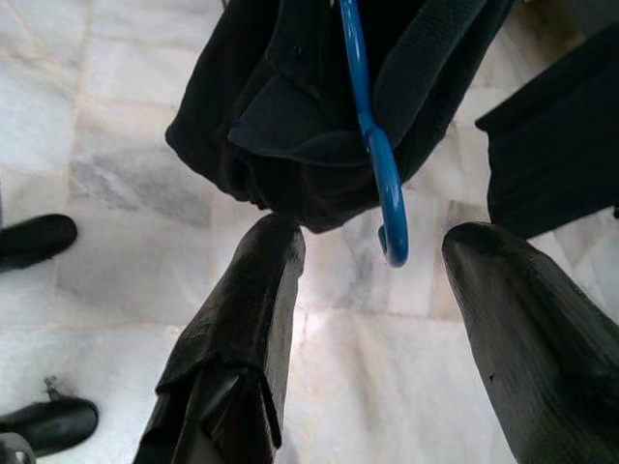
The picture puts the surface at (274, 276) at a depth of 0.070 metres.
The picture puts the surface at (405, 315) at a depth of 0.851 metres.
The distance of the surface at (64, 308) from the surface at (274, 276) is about 0.657 metres.
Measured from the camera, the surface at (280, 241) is 0.082 metres away.
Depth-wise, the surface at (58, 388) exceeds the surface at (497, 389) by 0.493 metres.
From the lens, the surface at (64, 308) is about 0.598 metres away.
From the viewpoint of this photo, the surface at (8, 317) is 0.568 metres away.
